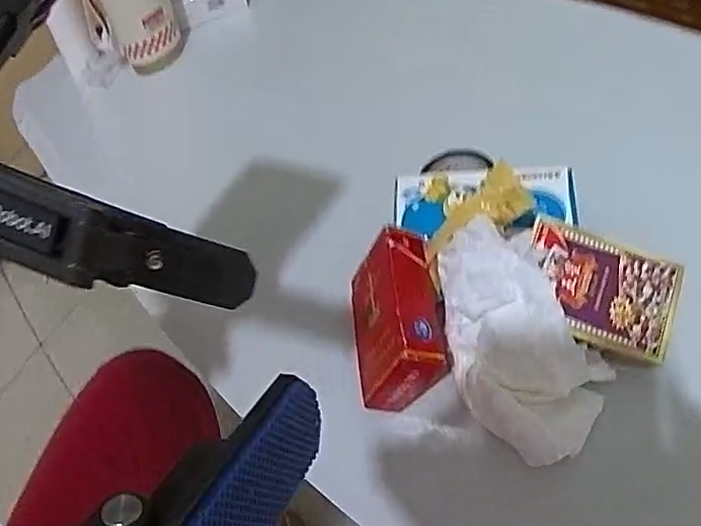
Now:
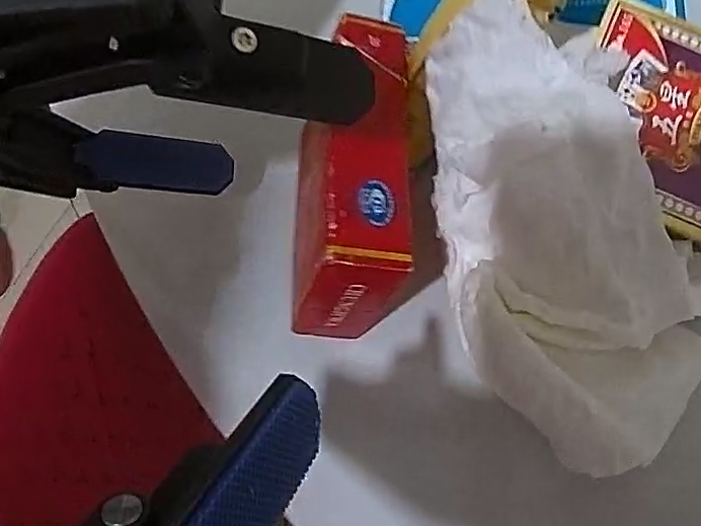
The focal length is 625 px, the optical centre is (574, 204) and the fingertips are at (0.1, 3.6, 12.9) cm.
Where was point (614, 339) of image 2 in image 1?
[550, 395]
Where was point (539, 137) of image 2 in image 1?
[504, 294]
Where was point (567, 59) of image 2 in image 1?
[517, 253]
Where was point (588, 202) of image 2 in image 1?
[531, 325]
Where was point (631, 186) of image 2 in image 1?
[553, 317]
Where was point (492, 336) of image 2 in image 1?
[485, 395]
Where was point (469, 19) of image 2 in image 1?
[465, 232]
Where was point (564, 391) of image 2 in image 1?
[526, 419]
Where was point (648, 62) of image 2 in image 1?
[558, 251]
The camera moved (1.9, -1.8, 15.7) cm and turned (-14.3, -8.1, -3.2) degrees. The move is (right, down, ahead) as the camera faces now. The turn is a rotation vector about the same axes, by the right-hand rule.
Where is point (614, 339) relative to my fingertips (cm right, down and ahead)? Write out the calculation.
Match in image 1: (550, 395)
Lens distortion: small
Corrected for the turn = (550, 395) rotated by (14.3, 8.1, 3.2) degrees = (632, 234)
Parallax in y = 234 - 339 = -105 px
Pixels from centre = 234 - 204 = 30 px
Depth = (focal length × move down - pixels from centre × move ahead) / parallax = (625 × (-1.8) - 30 × 15.7) / (-105) = (-1125 - 471) / (-105) = -1596 / (-105) = 15.2 cm
Right of the camera = (x - centre x) × depth / focal length = (614 - 574) × 15.2 / 625 = 1.0 cm
Down from the camera = (y - centre y) × depth / focal length = (339 - 204) × 15.2 / 625 = 3.3 cm
Offset = (right, down, depth) - fingertips = (1.0, 3.3, 15.2) - (0.1, 3.6, 12.9) = (0.9, -0.3, 2.3) cm
Between the fingers? no
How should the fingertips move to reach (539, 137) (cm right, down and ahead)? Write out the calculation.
Match in image 1: (504, 294)
Lens distortion: small
Corrected for the turn = (504, 294) rotated by (14.3, 8.1, 3.2) degrees = (593, 135)
Parallax in x = 593 - 539 = 54 px
Pixels from centre = 593 - 574 = 19 px
Depth = (focal length × move right - pixels from centre × move ahead) / parallax = (625 × 1.9 - 19 × 15.7) / 54 = (1187.5 - 298.3) / 54 = 889.2 / 54 = 16.5 cm
Right of the camera = (x - centre x) × depth / focal length = (539 - 574) × 16.5 / 625 = -0.9 cm
Down from the camera = (y - centre y) × depth / focal length = (137 - 204) × 16.5 / 625 = -1.8 cm
Offset = (right, down, depth) - fingertips = (-0.9, -1.8, 16.5) - (0.1, 3.6, 12.9) = (-1.0, -5.4, 3.6) cm
Between the fingers? no
